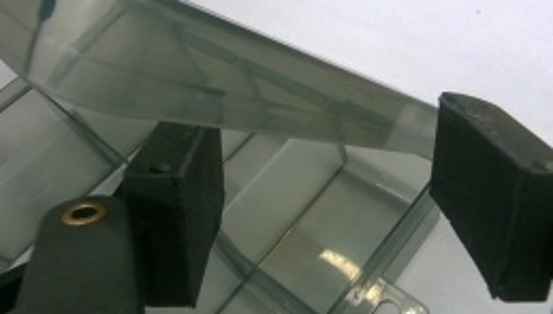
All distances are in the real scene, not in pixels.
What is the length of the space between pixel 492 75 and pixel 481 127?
0.141 meters

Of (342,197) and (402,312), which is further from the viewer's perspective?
(342,197)

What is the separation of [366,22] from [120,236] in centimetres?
21.6

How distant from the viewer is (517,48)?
0.709ft

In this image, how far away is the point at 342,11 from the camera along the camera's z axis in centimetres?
26.4

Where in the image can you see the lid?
(165, 67)

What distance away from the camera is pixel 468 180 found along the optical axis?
0.302 ft

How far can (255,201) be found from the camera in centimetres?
16.3

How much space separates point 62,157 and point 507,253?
19.0cm

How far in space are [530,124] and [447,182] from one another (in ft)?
0.376

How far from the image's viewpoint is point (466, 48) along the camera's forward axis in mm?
224

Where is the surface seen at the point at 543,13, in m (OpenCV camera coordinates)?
(0.134, -0.072, 0.224)

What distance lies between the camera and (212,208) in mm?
99

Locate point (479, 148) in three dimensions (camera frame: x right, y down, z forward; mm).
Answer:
(39, -2, 87)

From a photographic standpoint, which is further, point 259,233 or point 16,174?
point 16,174

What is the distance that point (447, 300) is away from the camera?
0.161 m

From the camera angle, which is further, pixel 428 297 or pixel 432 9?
pixel 432 9

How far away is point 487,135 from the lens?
0.085m
